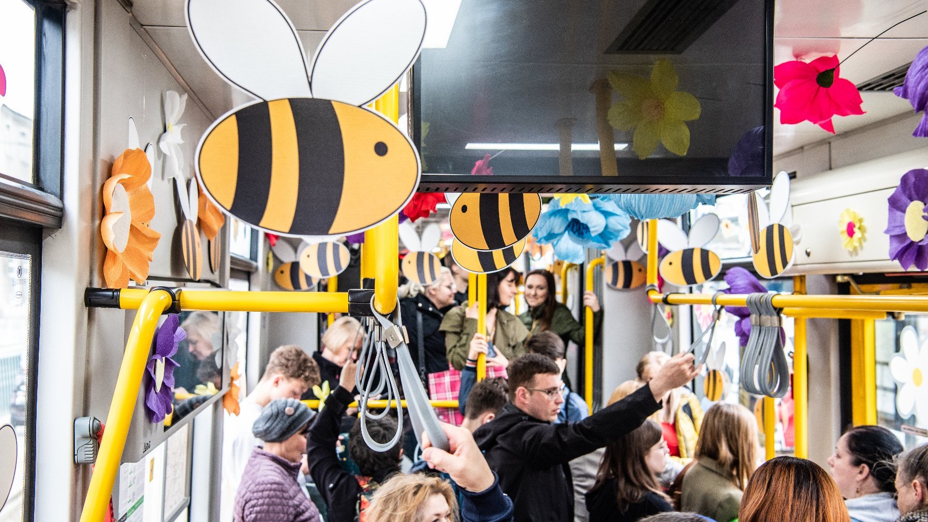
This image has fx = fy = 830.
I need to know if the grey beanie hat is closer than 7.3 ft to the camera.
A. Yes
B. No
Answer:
B
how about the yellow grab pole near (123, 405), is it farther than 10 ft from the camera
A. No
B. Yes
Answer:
A
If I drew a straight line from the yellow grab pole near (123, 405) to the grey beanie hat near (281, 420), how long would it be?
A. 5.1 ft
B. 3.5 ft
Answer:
A
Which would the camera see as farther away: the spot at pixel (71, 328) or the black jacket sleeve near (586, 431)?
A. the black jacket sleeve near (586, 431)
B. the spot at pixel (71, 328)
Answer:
A
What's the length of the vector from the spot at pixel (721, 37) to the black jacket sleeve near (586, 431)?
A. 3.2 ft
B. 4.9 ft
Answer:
B
